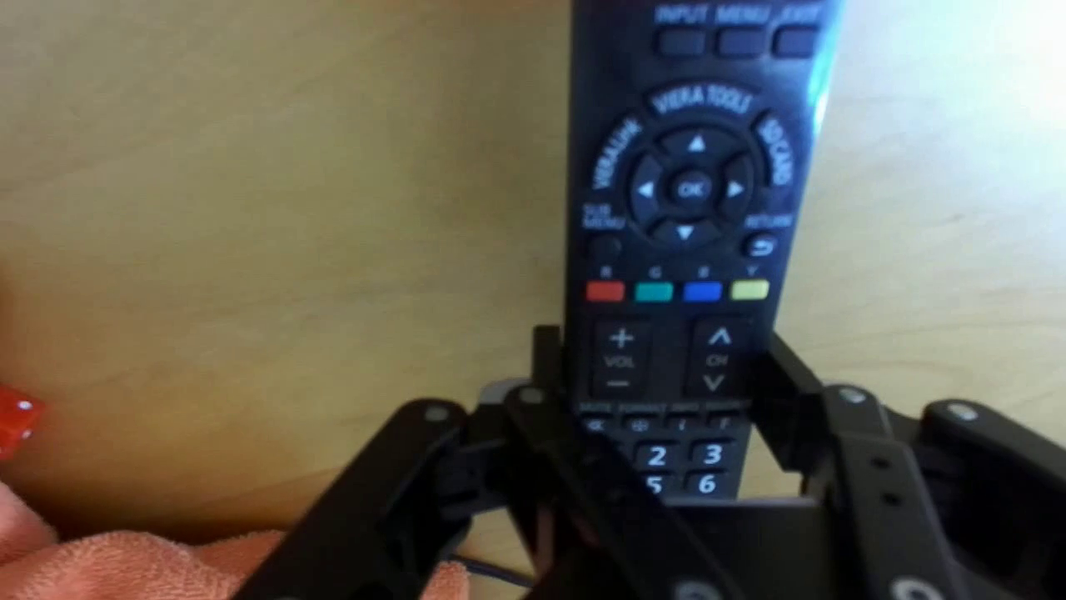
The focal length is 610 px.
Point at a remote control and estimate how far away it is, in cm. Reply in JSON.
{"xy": [701, 73], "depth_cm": 11.3}
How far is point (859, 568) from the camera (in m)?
0.073
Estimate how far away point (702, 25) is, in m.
0.109
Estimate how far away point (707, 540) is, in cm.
8.8
